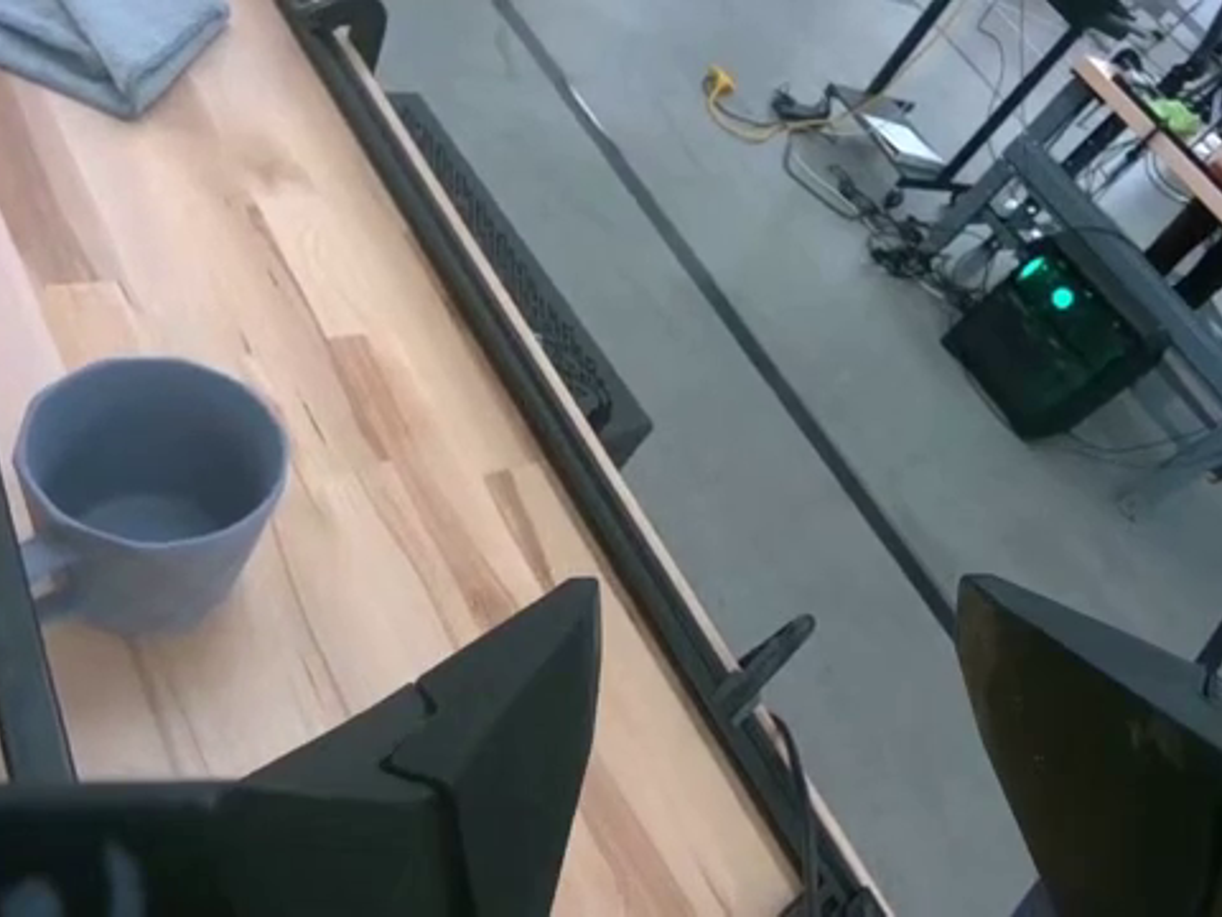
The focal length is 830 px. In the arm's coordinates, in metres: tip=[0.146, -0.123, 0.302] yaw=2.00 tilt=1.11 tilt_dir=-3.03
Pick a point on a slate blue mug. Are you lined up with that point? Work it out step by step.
Slate blue mug: pixel (151, 454)
Going straight down, the gripper lands: below the image
Error right in the image ≈ -0.118 m
Error up in the image ≈ 0.168 m
Image right, in the arm's axes = (cos(yaw), sin(yaw)) = (cos(2.00), sin(2.00)) = (-0.416, 0.909)
Image up, in the arm's axes = (-sin(yaw), cos(yaw)) = (-0.909, -0.416)
Move = error right × image right + error up × image up = -0.118 × (-0.416, 0.909) + 0.168 × (-0.909, -0.416) = (-0.104, -0.177) m
Target = tip + move = (0.146, -0.123) + (-0.104, -0.177) = (0.042, -0.300) m
Length of the move = √((-0.104)² + (-0.177)²) = 0.205 m
Lined up (within 0.02 m)? 0.205 ≥ 0.02, so no
